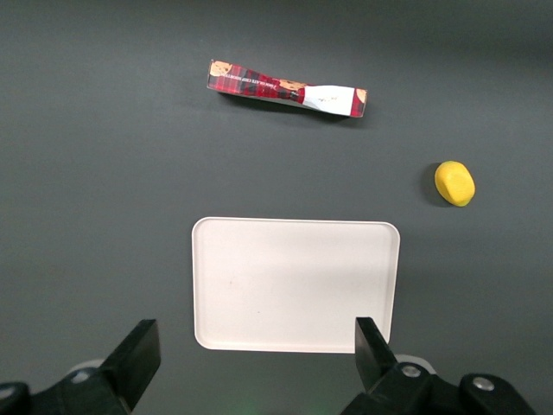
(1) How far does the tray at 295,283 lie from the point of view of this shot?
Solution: 56.9 centimeters
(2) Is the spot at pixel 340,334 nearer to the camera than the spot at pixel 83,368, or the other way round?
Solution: the spot at pixel 83,368
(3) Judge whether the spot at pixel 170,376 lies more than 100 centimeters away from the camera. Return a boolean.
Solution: false
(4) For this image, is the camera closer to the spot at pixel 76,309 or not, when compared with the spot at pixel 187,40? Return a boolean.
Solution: false
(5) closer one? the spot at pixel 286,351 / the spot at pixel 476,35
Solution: the spot at pixel 476,35
